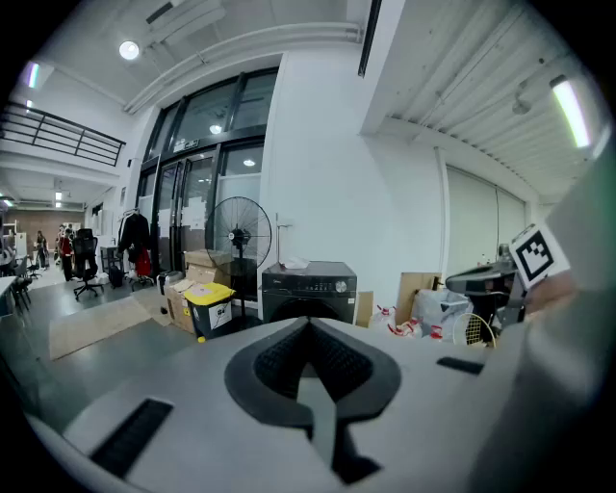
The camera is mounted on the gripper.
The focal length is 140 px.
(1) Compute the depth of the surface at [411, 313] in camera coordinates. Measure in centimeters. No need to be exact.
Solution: 150 cm.
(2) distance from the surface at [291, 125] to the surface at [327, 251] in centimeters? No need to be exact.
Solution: 168 cm.
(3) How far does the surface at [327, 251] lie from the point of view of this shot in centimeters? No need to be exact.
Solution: 160 cm.
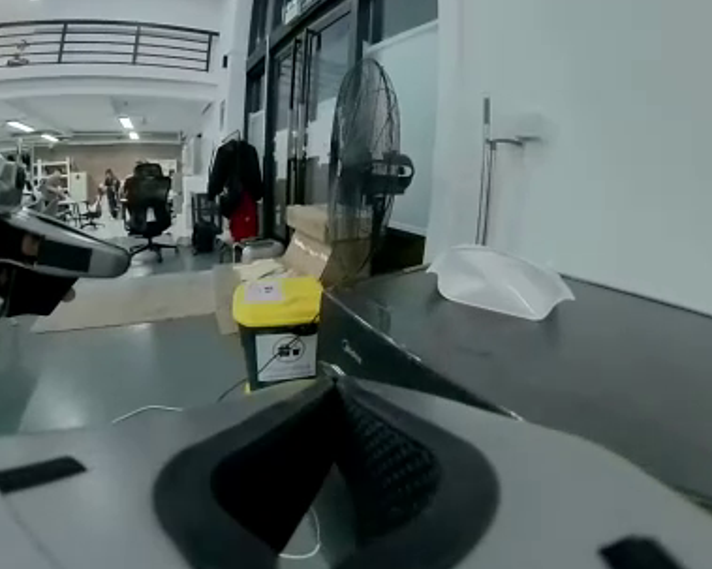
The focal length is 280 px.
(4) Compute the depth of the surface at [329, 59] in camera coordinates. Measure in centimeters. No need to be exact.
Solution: 193 cm.
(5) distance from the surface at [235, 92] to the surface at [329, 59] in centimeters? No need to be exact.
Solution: 220 cm.
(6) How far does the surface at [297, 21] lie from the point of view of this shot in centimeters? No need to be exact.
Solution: 197 cm.
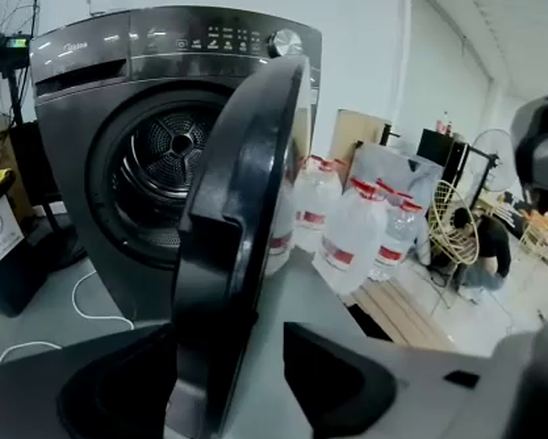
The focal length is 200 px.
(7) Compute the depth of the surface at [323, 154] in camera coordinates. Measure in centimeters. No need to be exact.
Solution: 146 cm.
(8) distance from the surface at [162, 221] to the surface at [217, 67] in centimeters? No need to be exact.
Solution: 39 cm.
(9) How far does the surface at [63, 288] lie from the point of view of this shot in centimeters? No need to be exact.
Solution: 54 cm.
